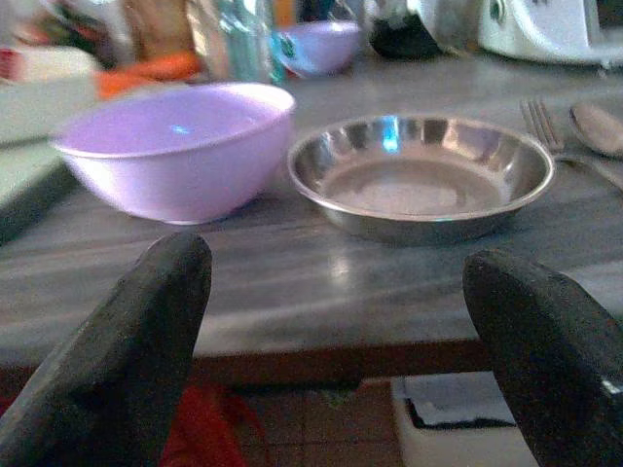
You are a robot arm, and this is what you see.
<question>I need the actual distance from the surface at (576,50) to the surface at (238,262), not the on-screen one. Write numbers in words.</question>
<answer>Forty-nine centimetres.</answer>
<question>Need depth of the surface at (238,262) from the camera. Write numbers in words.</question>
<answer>Twenty-three centimetres.</answer>
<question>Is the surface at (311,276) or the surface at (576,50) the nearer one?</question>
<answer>The surface at (311,276).</answer>
